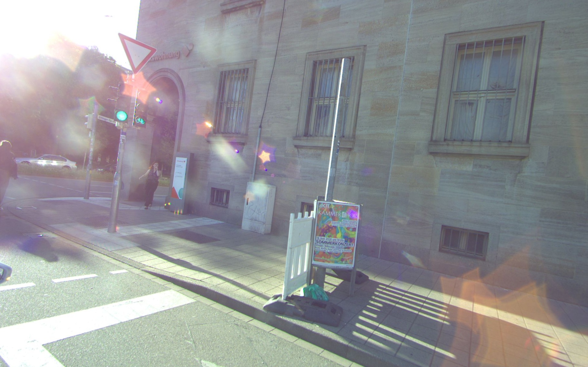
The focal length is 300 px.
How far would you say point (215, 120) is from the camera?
964 centimetres

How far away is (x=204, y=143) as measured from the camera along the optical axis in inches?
390

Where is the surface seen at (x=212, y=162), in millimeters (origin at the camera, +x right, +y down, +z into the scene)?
(-2657, -892, 9660)

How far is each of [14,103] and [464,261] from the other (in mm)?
40923

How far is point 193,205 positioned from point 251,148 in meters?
2.92

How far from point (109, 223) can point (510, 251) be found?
26.8 ft

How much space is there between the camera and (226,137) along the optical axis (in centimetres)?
925

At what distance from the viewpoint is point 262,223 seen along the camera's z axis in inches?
320

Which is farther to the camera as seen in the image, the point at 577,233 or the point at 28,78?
the point at 28,78

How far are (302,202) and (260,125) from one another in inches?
100.0

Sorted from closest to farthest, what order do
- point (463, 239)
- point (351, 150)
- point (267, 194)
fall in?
point (463, 239) < point (351, 150) < point (267, 194)

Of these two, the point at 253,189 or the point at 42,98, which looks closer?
the point at 253,189

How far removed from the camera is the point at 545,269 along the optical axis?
530 cm

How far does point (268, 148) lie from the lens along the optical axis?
337 inches

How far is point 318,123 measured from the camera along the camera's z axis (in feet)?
26.6

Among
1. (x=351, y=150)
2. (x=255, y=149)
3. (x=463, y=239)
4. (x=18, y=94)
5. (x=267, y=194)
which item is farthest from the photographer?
(x=18, y=94)

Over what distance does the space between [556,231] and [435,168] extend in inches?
88.0

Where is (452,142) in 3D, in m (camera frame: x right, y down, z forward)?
(3.16, -0.95, 6.05)

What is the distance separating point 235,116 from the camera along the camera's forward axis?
31.6 ft

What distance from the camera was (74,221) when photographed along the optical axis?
7.49 meters

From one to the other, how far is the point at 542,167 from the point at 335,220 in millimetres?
4130

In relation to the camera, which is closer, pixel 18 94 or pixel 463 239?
pixel 463 239

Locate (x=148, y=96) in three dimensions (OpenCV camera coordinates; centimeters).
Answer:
(-331, -207, 681)
